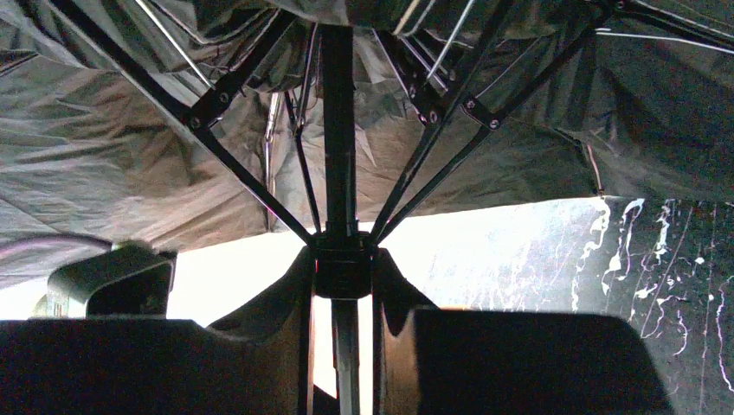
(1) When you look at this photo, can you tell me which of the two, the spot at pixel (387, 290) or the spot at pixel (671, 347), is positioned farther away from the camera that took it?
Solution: spot at pixel (671, 347)
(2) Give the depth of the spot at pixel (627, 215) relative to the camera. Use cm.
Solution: 42.4
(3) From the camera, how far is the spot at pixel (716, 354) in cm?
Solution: 29.6
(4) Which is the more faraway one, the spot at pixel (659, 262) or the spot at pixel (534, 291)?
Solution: spot at pixel (534, 291)
